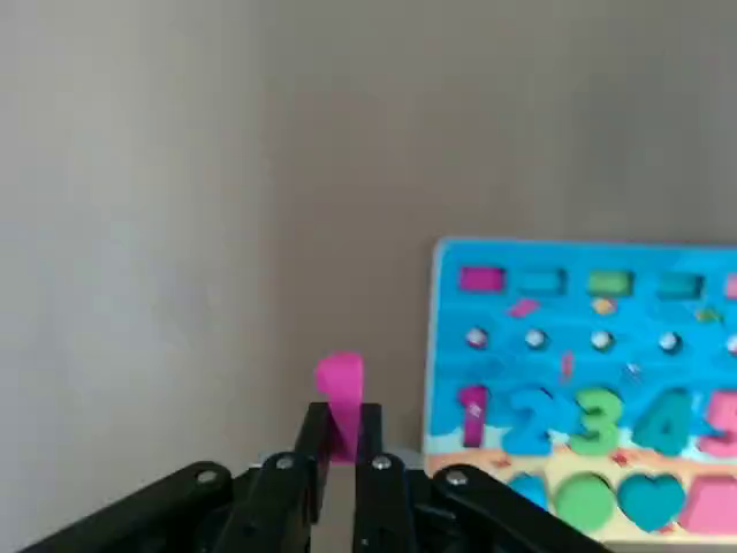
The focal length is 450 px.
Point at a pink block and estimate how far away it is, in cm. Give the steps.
Location: (477, 279)
Endpoints: (460, 278), (504, 280)
Span in pixels = √((504 − 460)² + (280 − 278)²) = 44 px
Real span ≈ 2.5 cm
Distance = focal length × real span ÷ span in pixels = 450 × 2.5 ÷ 44 = 25.6 cm
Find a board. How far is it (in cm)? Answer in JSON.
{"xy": [582, 360], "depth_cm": 25.1}
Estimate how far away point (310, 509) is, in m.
0.12
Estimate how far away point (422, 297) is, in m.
0.25
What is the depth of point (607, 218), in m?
0.24
